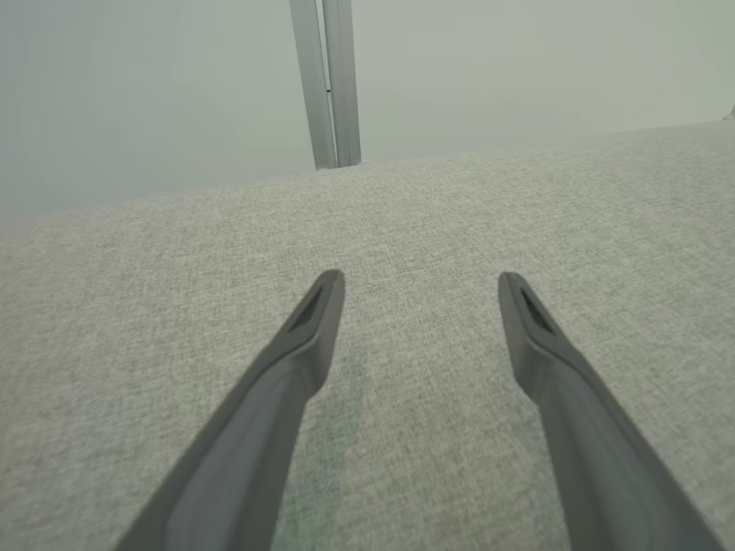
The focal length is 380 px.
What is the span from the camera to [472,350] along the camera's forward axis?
0.119 meters

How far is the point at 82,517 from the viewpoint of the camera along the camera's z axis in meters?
0.091

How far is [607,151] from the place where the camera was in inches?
10.36

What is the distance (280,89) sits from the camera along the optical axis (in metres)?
0.509

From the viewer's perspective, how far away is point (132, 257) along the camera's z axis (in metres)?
0.177

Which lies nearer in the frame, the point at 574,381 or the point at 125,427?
the point at 574,381

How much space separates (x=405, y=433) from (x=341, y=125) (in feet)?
1.758

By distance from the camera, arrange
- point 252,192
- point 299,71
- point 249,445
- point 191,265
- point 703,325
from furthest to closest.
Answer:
1. point 299,71
2. point 252,192
3. point 191,265
4. point 703,325
5. point 249,445

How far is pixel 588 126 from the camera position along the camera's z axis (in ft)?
2.261

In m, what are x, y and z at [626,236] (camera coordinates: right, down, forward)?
(0.122, -0.019, 0.163)

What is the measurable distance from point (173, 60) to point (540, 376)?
54.1 centimetres

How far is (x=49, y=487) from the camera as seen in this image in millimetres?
97

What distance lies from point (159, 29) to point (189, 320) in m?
0.453

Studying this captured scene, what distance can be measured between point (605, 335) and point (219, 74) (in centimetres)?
52.4

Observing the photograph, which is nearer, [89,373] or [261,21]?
[89,373]

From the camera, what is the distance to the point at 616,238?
161mm

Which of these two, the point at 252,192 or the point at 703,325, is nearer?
the point at 703,325

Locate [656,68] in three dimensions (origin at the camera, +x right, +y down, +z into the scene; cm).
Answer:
(57.4, -41.4, 66.0)

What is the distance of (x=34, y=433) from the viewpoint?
110 millimetres

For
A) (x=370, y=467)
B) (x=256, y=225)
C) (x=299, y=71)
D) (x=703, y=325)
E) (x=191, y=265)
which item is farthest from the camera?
(x=299, y=71)

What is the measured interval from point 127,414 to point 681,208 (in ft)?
0.836

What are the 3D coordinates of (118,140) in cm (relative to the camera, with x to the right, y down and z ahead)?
(-30.9, -16.9, 48.8)
